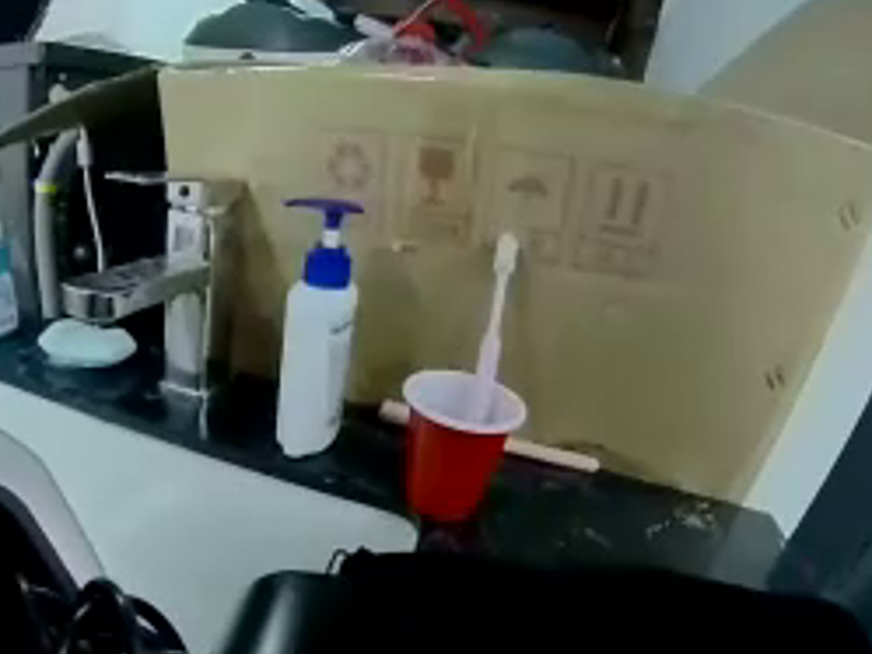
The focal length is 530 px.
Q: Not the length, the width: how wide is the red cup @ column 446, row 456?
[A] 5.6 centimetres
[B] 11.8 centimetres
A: A
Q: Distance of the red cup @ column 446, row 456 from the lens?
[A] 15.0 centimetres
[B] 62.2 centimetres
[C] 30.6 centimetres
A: C
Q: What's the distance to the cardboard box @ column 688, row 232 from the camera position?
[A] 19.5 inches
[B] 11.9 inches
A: B
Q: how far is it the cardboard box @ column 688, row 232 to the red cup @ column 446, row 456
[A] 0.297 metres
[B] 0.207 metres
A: B
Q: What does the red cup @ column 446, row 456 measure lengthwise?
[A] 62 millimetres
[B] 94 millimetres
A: B
